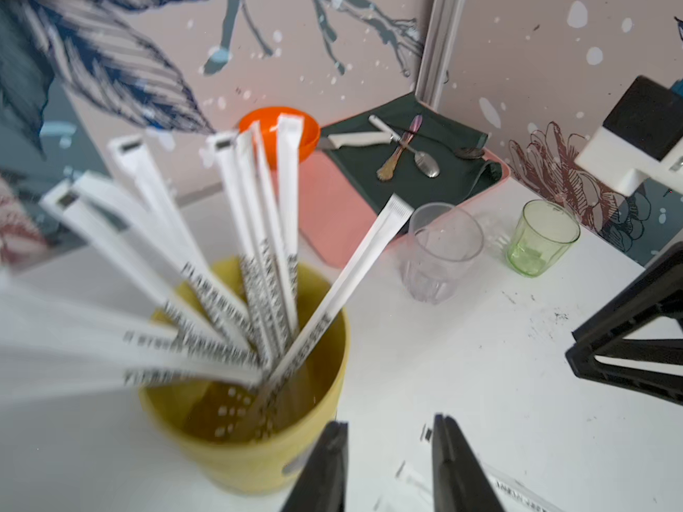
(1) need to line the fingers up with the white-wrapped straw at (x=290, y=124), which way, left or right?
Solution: left
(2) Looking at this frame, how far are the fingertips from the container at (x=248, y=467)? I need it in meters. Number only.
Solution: 0.140
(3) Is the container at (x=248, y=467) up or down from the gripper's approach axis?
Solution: down
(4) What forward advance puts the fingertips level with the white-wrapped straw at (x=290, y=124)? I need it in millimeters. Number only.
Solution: 152
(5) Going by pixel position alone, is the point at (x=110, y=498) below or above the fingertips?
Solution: below
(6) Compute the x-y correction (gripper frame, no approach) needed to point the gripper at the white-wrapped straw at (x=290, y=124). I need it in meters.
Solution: 0.060 to the left, 0.048 up
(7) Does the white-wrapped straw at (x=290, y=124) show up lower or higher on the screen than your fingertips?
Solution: higher
